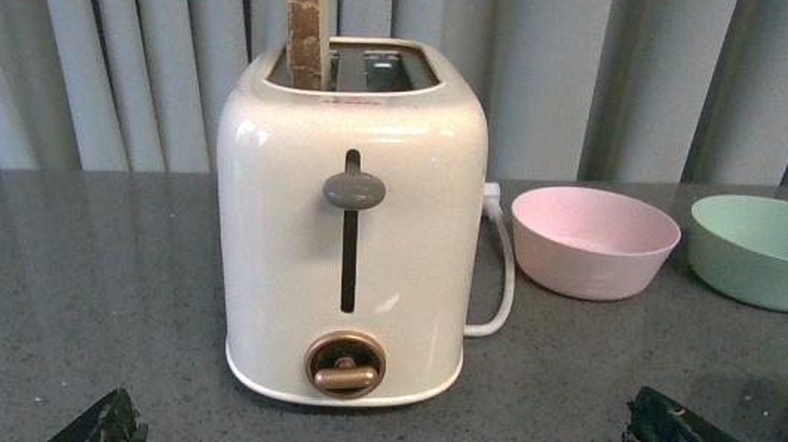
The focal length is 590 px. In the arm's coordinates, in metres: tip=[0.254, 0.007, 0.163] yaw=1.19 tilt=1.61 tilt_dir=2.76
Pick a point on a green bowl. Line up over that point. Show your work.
Green bowl: at (763, 270)
Where the gripper would land: below the picture
Error right in the picture ~ 0.299 m
Error up in the picture ~ 0.277 m
Picture right, in the arm's axes = (cos(yaw), sin(yaw)) = (cos(1.19), sin(1.19)) = (0.372, 0.928)
Picture up, in the arm's axes = (-sin(yaw), cos(yaw)) = (-0.928, 0.372)
Move = error right * picture right + error up * picture up = 0.299 * (0.372, 0.928) + 0.277 * (-0.928, 0.372) = (-0.146, 0.381) m
Target = tip + move = (0.254, 0.007) + (-0.146, 0.381) = (0.108, 0.388) m
Distance to move = sqrt((-0.146)**2 + 0.381**2) = 0.408 m
Already lined up (within 0.02 m)? 0.408 >= 0.02, so no
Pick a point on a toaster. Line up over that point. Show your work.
Toaster: at (352, 183)
Where the gripper would land: below the picture
Error right in the picture ~ 0.004 m
Error up in the picture ~ 0.138 m
Picture right, in the arm's axes = (cos(yaw), sin(yaw)) = (cos(1.19), sin(1.19)) = (0.372, 0.928)
Picture up, in the arm's axes = (-sin(yaw), cos(yaw)) = (-0.928, 0.372)
Move = error right * picture right + error up * picture up = 0.004 * (0.372, 0.928) + 0.138 * (-0.928, 0.372) = (-0.127, 0.055) m
Target = tip + move = (0.254, 0.007) + (-0.127, 0.055) = (0.127, 0.062) m
Distance to move = sqrt((-0.127)**2 + 0.055**2) = 0.138 m
Already lined up (within 0.02 m)? 0.138 >= 0.02, so no
